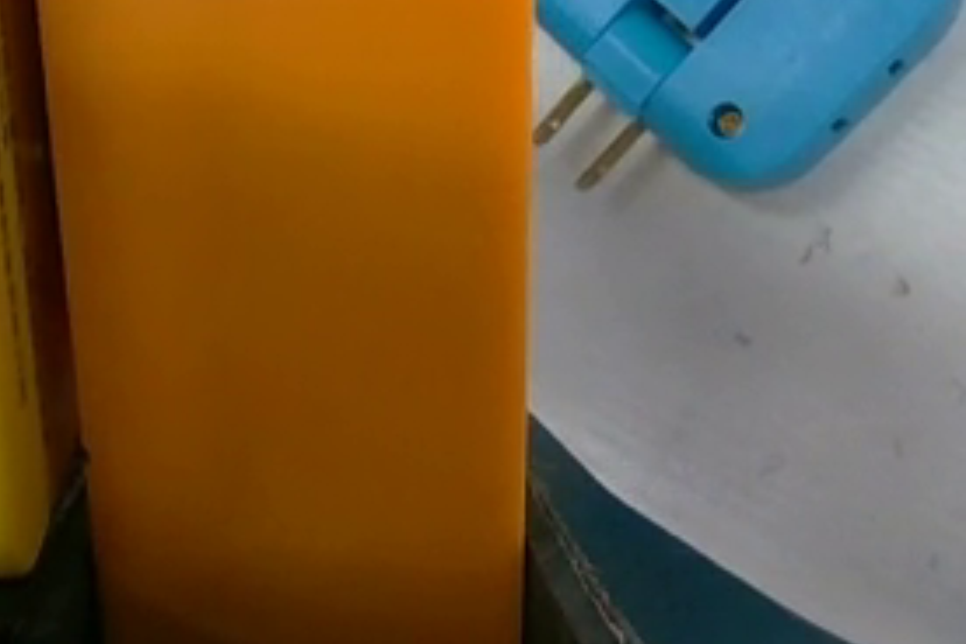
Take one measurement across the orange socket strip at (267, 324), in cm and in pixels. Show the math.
Physical span ≈ 2.9 cm
Edge pixels: (76, 331), (524, 315)
Apparent span = sqrt((524 - 76)^2 + (331 - 315)^2) = 448 px
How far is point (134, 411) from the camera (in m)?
0.090
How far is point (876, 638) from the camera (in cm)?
22.2
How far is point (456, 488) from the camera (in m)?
0.093
